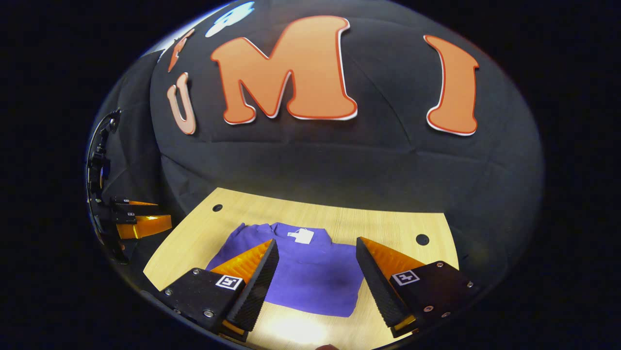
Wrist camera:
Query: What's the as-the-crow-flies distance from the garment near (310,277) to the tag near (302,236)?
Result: Roughly 0.131 m in a straight line.
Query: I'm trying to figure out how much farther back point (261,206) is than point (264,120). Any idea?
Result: 0.241 m more distance.
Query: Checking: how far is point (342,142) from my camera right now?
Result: Depth: 0.258 m.
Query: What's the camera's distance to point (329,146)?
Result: Maybe 0.270 m.
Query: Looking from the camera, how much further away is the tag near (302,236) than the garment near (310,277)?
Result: The tag near (302,236) sits 0.112 m further back.
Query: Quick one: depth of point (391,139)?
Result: Maybe 0.225 m.
